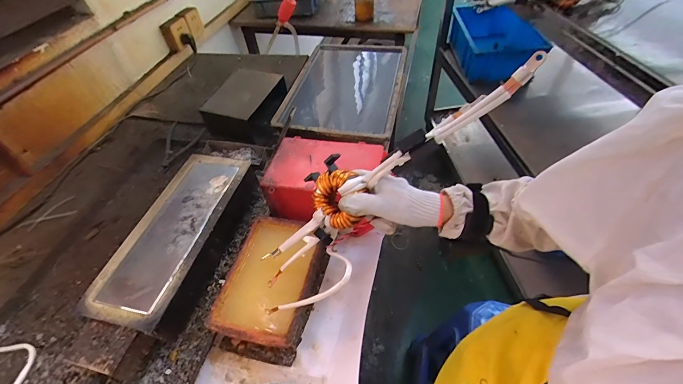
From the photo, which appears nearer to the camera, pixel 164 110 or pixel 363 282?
pixel 363 282

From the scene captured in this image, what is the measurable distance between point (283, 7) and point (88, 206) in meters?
1.037

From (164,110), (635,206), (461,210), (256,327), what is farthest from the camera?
(164,110)

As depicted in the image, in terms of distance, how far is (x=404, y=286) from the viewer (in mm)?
1338

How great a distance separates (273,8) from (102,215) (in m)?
1.123

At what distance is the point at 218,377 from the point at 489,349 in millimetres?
401

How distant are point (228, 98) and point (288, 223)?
44.2 centimetres

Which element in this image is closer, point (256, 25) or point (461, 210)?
point (461, 210)

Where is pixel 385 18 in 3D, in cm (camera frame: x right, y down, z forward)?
(19.6, -78.0, 138.4)

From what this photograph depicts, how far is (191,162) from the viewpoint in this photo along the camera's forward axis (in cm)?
65.0

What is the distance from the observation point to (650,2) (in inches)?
34.84

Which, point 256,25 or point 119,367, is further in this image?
point 256,25

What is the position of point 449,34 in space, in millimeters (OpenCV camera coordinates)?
(548, -799, 1563)

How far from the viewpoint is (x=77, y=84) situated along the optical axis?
0.836m

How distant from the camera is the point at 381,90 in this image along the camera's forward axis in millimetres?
1188

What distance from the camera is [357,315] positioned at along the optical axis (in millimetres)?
485

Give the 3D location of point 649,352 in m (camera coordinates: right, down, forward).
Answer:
(0.205, 0.107, 0.205)

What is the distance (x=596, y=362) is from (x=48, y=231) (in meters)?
0.937

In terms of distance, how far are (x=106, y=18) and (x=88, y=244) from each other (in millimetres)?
676

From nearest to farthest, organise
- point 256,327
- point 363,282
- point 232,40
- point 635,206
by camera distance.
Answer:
point 635,206 < point 256,327 < point 363,282 < point 232,40

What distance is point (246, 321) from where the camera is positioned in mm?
449

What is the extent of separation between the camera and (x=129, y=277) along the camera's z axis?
18.77 inches

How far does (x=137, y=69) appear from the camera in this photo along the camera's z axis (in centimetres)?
100.5
